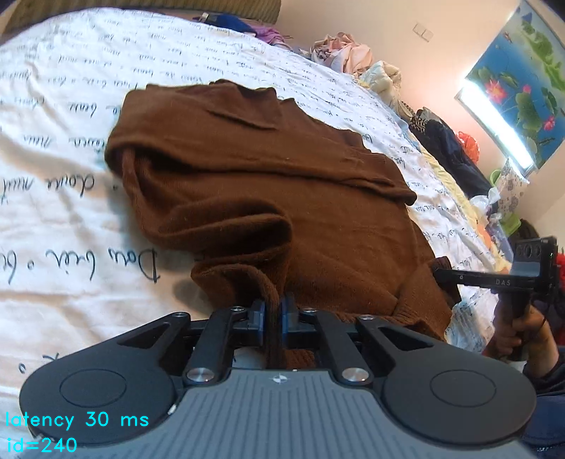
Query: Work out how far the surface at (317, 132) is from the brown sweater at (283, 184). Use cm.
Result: 18.3
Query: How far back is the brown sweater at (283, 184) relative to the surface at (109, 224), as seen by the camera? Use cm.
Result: 11.1
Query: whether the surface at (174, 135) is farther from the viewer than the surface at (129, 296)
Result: Yep
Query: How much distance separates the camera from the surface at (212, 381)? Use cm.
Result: 5.9
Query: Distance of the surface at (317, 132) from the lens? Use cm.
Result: 39.3
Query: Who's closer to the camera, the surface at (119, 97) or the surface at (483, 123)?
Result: surface at (119, 97)
